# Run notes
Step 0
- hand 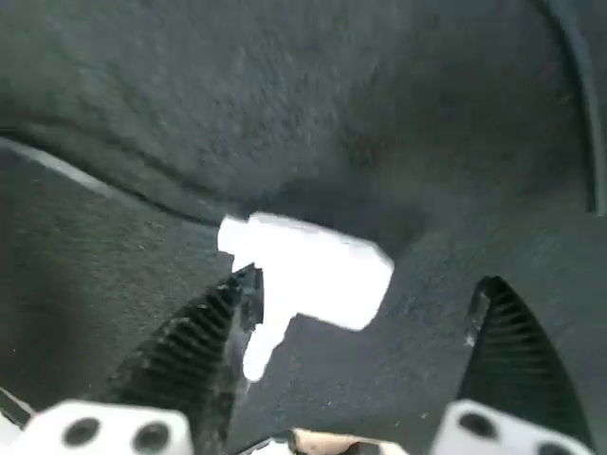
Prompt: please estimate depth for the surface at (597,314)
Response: It's about 18.0 cm away.

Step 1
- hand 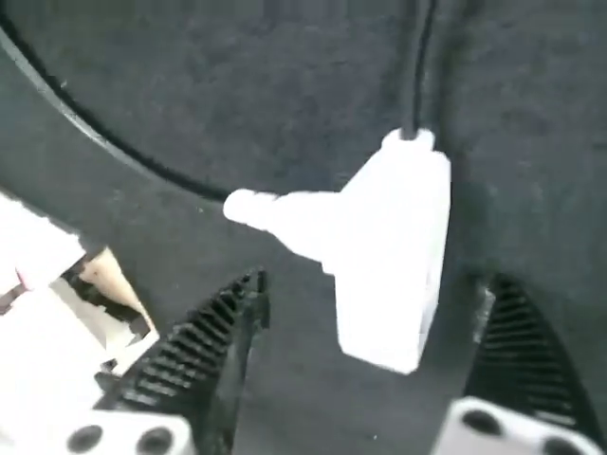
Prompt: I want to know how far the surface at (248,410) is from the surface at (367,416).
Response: About 6.5 cm.

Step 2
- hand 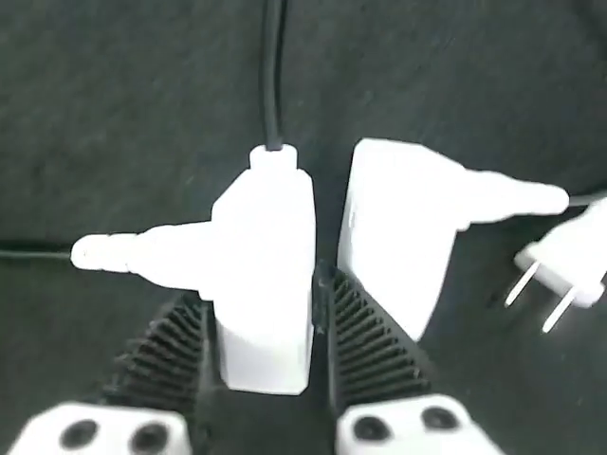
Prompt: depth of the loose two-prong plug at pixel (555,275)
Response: It's roughly 13.8 cm from the lens.

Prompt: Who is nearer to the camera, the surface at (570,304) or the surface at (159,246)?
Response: That's the surface at (159,246).

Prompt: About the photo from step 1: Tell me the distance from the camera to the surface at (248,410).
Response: Estimated at 21.4 cm.

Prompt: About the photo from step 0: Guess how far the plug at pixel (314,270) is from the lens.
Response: It's roughly 14.5 cm from the lens.

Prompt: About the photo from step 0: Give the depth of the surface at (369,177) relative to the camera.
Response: The depth is 14.3 cm.

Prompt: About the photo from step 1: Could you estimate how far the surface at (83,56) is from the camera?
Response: 12.8 cm from the camera.

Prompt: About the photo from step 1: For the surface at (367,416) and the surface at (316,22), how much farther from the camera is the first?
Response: The gap is 8.1 cm.

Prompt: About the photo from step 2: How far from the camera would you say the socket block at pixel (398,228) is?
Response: It's 11.3 cm away.

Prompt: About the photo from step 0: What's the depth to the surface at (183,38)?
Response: It's roughly 11.8 cm from the lens.

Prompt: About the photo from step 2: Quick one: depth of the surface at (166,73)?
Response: It's 11.3 cm away.

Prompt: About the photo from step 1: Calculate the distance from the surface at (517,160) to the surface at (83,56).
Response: About 12.3 cm.

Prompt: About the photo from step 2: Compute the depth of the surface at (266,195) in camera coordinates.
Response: Somewhere near 9.7 cm.

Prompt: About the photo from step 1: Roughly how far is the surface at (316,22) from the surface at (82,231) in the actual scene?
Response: Straight line: 13.3 cm.

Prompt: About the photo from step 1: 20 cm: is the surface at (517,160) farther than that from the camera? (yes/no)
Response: No

